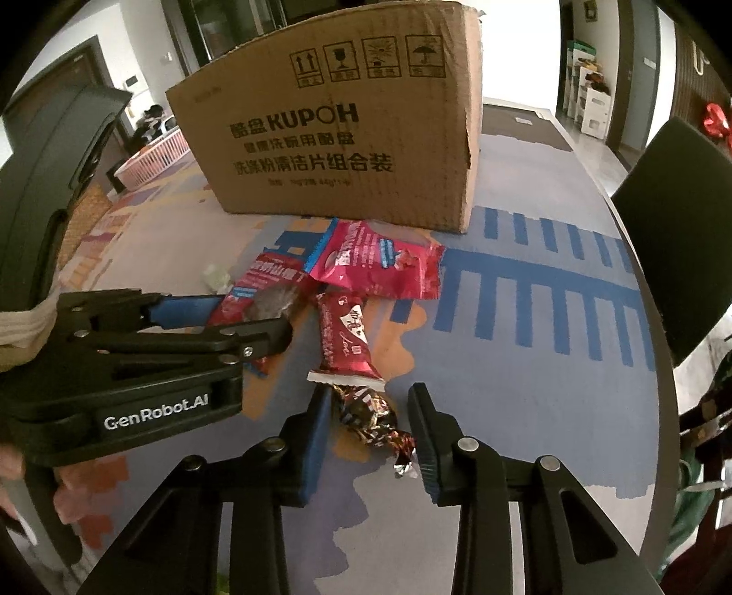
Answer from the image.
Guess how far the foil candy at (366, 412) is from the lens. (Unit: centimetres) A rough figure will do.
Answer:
11 cm.
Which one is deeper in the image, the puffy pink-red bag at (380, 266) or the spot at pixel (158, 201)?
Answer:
The spot at pixel (158, 201).
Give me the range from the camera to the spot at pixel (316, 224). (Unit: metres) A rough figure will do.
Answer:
0.21 m.
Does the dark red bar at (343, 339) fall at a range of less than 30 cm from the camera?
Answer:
Yep.
